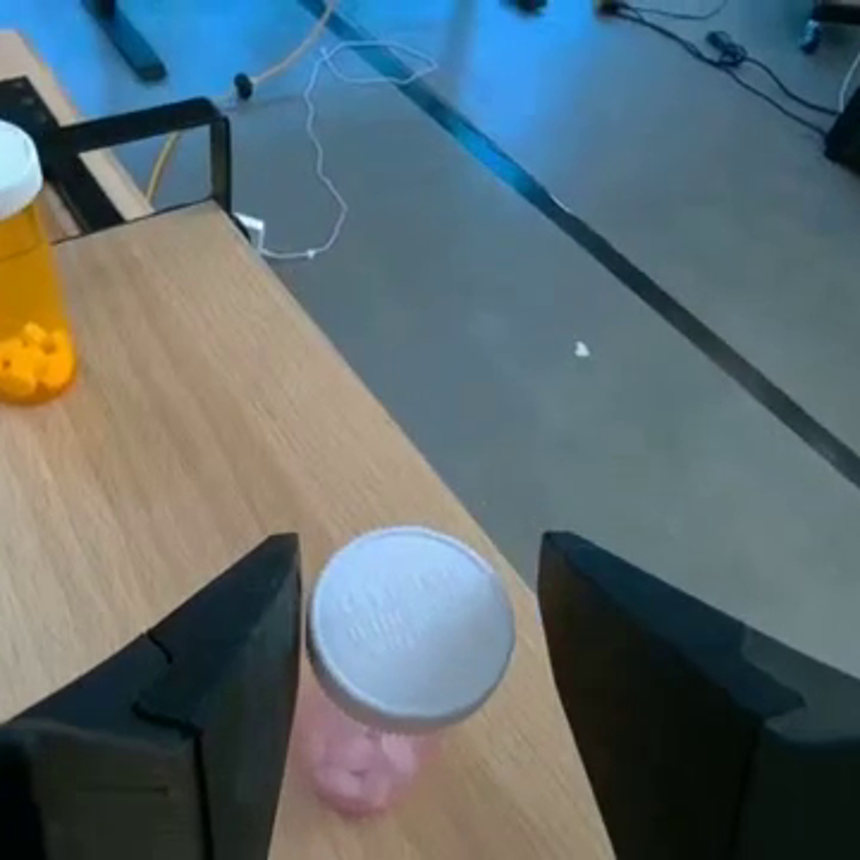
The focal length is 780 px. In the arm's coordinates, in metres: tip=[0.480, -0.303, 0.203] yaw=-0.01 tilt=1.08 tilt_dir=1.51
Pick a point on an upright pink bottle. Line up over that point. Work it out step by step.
Upright pink bottle: pixel (400, 670)
Going straight down, the gripper lands at: (434, 560)
Gap right in the picture ≈ -0.007 m
Gap up in the picture ≈ -0.019 m
Picture right, in the arm's axes = (cos(yaw), sin(yaw)) = (cos(-0.01), sin(-0.01)) = (1.000, -0.010)
Picture up, in the arm's axes = (-sin(yaw), cos(yaw)) = (0.010, 1.000)
Move = gap right × picture right + gap up × picture up = -0.007 × (1.000, -0.010) + (-0.019) × (0.010, 1.000) = (-0.007, -0.019) m
Goal = tip + move = (0.480, -0.303) + (-0.007, -0.019) = (0.473, -0.322) m
Length of the move = √((-0.007)² + (-0.019)²) = 0.02025 m
Already lined up (within 0.02 m)? 0.02025 ≥ 0.02, so no
